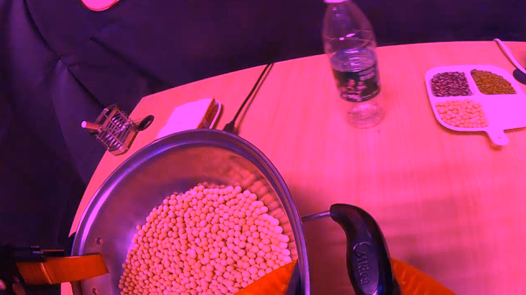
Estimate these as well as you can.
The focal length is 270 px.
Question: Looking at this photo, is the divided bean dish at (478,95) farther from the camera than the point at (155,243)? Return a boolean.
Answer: True

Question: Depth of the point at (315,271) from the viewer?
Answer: The camera is 24.7 cm from the point at (315,271).

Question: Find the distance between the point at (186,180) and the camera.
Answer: The camera is 26.9 cm from the point at (186,180).

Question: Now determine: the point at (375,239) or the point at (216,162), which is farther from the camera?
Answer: The point at (216,162) is further.

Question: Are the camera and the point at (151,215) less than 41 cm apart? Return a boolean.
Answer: True

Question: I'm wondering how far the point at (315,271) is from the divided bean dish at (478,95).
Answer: Roughly 35.4 cm.

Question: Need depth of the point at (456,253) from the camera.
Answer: It's about 19.6 cm away.

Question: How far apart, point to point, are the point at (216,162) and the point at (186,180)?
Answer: About 5.4 cm apart.

